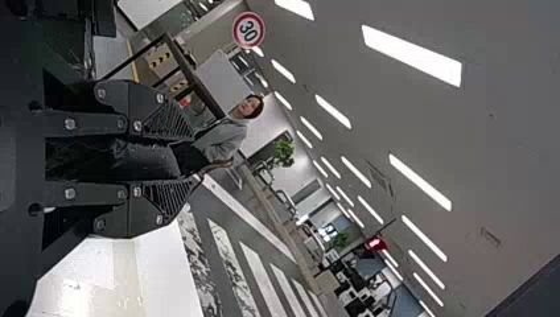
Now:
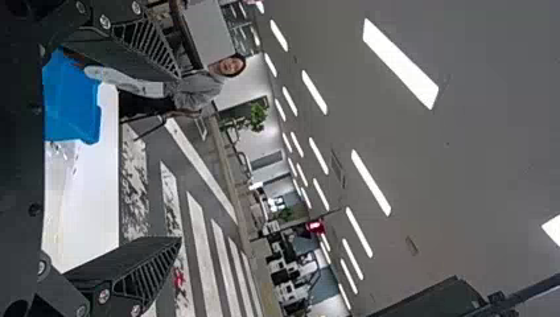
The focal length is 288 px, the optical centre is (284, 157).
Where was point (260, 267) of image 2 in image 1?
[332, 302]
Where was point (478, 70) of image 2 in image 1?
[498, 31]
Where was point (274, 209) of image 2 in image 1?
[327, 238]
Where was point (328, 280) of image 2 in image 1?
[406, 299]
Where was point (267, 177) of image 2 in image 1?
[311, 208]
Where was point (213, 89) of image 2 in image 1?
[238, 134]
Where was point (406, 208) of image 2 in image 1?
[465, 197]
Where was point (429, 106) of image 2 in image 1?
[457, 84]
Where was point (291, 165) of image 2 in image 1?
[331, 190]
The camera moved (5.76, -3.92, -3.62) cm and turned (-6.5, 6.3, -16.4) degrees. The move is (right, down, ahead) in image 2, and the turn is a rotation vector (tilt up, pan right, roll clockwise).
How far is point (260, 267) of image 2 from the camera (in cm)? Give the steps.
In image 1: (332, 302)
Lens distortion: small
Corrected for the turn = (332, 302) rotated by (6.5, -6.3, 16.4) degrees = (263, 266)
Disparity in x = 263 − 260 = 3 px, too small to triangulate
Estimated depth ≈ 711.6 cm
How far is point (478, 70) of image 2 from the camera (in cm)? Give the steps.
In image 1: (498, 31)
Lens distortion: small
Corrected for the turn = (498, 31) rotated by (6.5, -6.3, 16.4) degrees = (490, 63)
Disparity in x = 490 − 478 = 12 px
Pixels from centre = 490 − 284 = 206 px
Depth = (focal length × move right − pixels from centre × move ahead) ÷ disparity = (288 × 5.76 − 206 × (-3.62)) ÷ 12 = (1658.88 − (-745.72)) ÷ 12 = 2404.6 ÷ 12 = 200.4 cm
